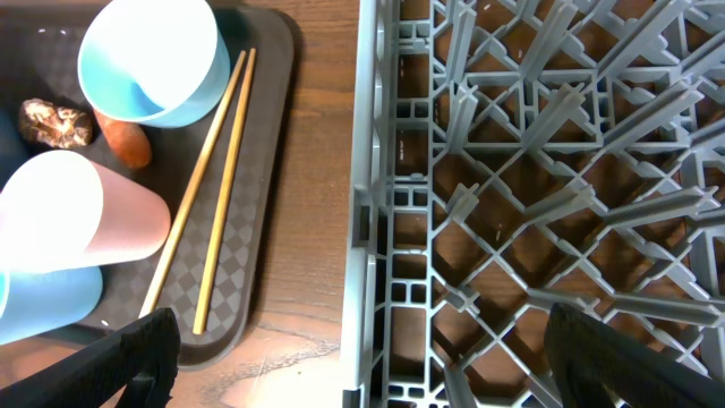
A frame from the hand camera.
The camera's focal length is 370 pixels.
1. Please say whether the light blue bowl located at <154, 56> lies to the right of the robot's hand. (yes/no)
no
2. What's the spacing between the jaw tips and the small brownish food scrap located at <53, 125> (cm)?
36.4 centimetres
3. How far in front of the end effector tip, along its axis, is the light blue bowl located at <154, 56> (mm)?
276 millimetres
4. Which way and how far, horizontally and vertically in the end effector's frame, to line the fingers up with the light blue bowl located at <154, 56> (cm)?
left: 18.4 centimetres, up: 5.5 centimetres
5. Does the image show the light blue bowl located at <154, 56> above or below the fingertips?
above
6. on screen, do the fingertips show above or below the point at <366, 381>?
above
